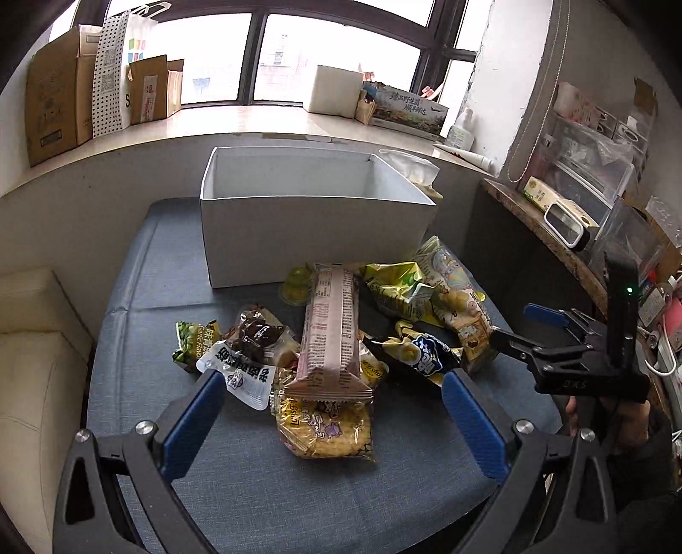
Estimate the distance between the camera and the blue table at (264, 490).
It's 16.4 centimetres away.
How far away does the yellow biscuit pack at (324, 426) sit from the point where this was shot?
It's about 19.6 centimetres away.
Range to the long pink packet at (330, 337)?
It's 22.3 centimetres away.
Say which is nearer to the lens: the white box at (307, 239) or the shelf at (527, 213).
Looks like the white box.
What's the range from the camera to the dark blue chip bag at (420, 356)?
22.7 centimetres, roughly.
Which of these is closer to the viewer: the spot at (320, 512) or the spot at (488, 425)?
Looks like the spot at (488, 425).
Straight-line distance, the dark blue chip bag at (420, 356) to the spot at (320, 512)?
My estimate is 16.6 centimetres.
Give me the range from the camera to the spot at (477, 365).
Roughly 27.7 centimetres.
